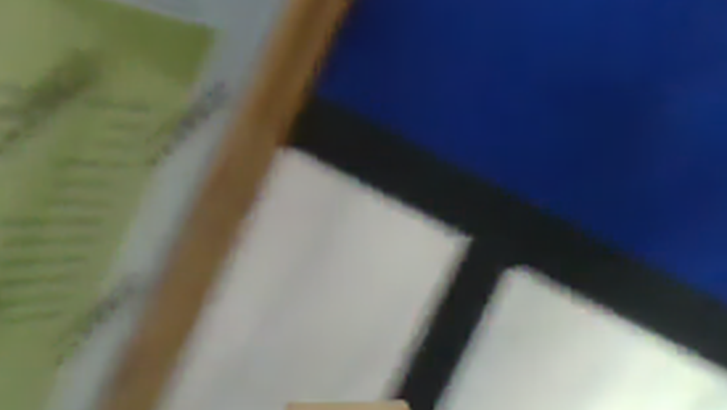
real distance point (149, 70) to point (691, 260) (mm):
219
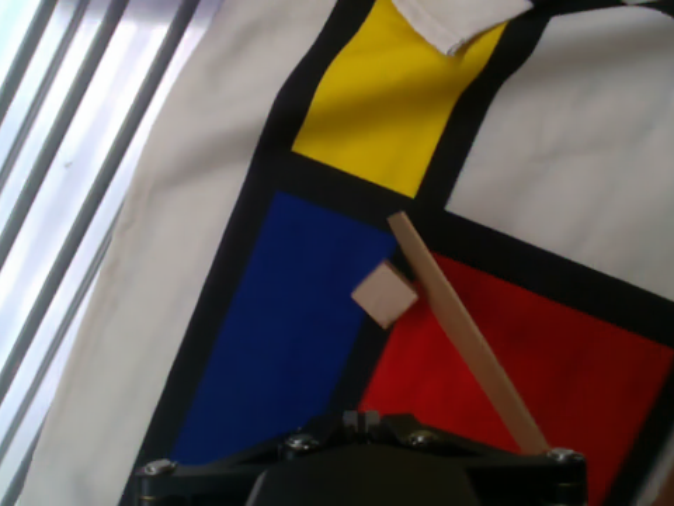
real distance point (31, 75) to point (624, 68) (mm):
363
